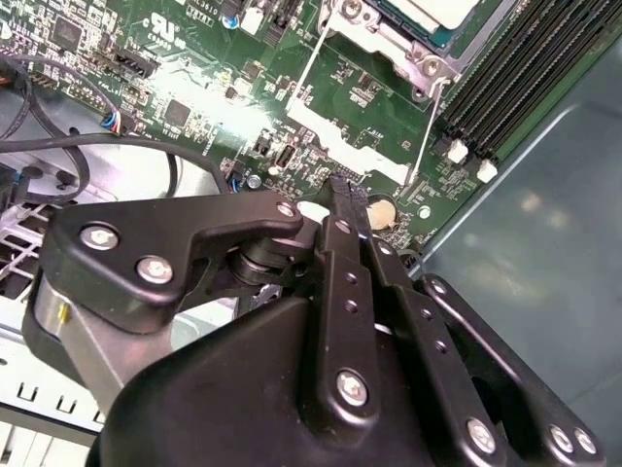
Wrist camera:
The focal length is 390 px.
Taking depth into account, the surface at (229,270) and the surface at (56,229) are 2.0 inches apart.
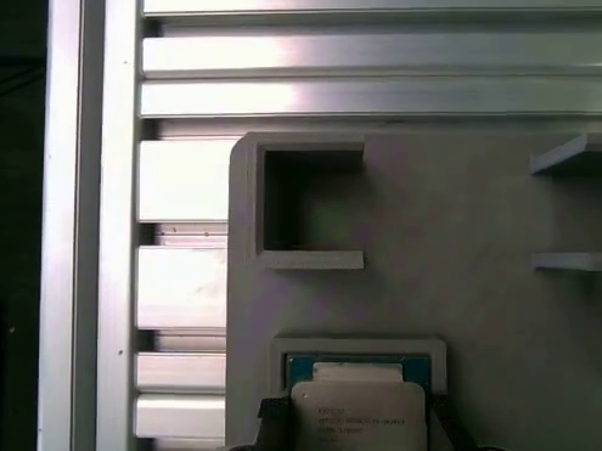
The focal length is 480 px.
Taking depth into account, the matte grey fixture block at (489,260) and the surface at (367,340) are 2.0 inches apart.
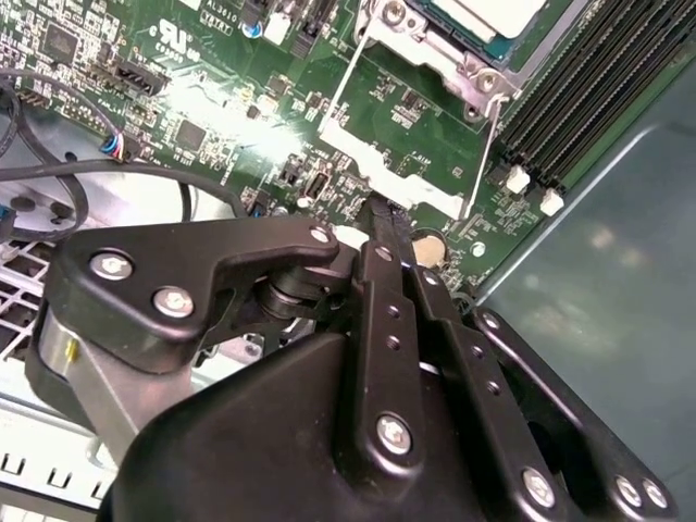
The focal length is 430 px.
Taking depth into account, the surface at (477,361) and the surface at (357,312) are 1.1 inches apart.
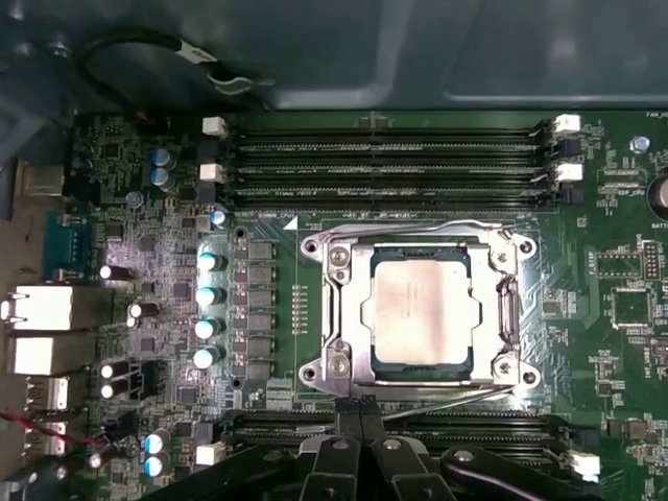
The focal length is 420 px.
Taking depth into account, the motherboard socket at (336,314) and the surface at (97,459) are 4.5 inches apart.
